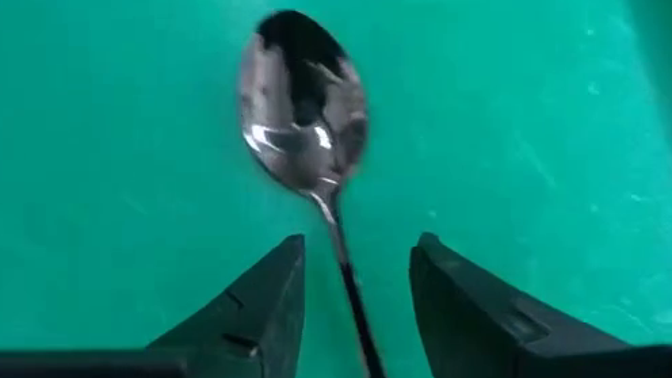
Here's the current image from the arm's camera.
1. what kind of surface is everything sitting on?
a smooth green surface
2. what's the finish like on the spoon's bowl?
shiny and reflective
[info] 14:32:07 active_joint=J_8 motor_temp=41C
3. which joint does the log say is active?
the active joint is J_8.
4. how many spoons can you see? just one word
one
5. Depth estimate for the handle at pixel x=352, y=300, please. Reply in plain English.
Approximately 130 millimetres.
6. How far is the handle at pixel x=352, y=300 away from the surface at x=534, y=332? Reply in plain English.
Around 73 millimetres.
